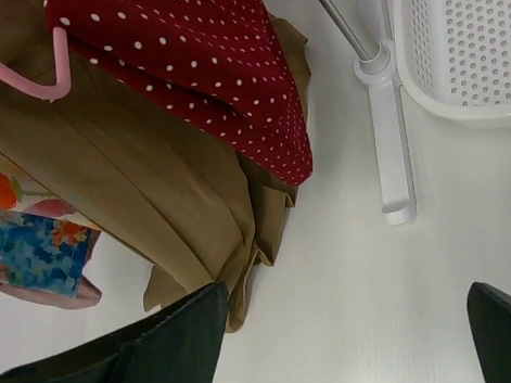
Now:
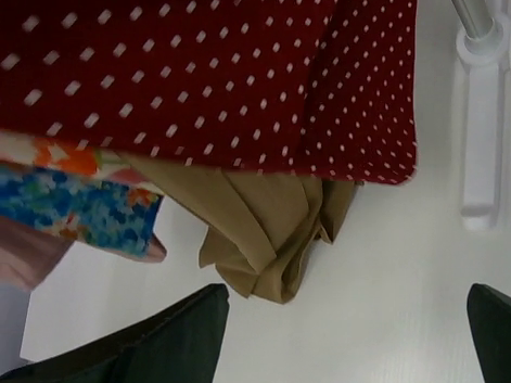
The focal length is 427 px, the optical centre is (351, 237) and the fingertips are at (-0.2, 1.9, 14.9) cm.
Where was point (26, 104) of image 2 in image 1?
out of view
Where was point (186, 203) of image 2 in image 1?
[111, 230]
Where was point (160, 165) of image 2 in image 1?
[83, 195]
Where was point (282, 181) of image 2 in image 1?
[207, 203]
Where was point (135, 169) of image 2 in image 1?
[59, 200]
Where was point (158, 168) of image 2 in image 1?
[83, 197]
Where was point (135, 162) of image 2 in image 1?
[58, 190]
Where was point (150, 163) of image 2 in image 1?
[73, 192]
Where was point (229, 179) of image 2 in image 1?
[155, 206]
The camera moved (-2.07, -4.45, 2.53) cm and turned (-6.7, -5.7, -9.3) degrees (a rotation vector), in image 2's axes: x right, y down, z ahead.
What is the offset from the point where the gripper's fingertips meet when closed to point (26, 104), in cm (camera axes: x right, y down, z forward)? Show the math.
In image 1: out of view, so can't triangulate
Estimated depth ≈ 14.6 cm
Right of the camera ≈ -11.3 cm
Down from the camera ≈ -4.6 cm
From the fingertips = (right, down, depth) - fingertips = (-11.3, -4.6, 14.6) - (-0.2, 1.9, 14.9) = (-11.1, -6.5, -0.3) cm
Is that point where the fingertips would close? no
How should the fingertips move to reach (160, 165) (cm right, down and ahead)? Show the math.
In image 1: (83, 195)
Lens distortion: small
Without the rotation = (83, 195) rotated by (6.7, 5.7, 9.3) degrees = (147, 109)
Shift in y = 109 - 165 = -56 px
Pixels from centre = 109 - 237 = -128 px
Depth = (focal length * move down - pixels from centre * move ahead) / shift = (427 * (-4.45) - (-128) * 2.53) / (-56) = (-1900.15 - (-323.84)) / (-56) = -1576.31 / (-56) = 28.1 cm
Right of the camera ≈ -12.8 cm
Down from the camera ≈ -4.8 cm
From the fingertips = (right, down, depth) - fingertips = (-12.8, -4.8, 28.1) - (-0.2, 1.9, 14.9) = (-12.6, -6.7, 13.2) cm
Is that point where the fingertips would close? no
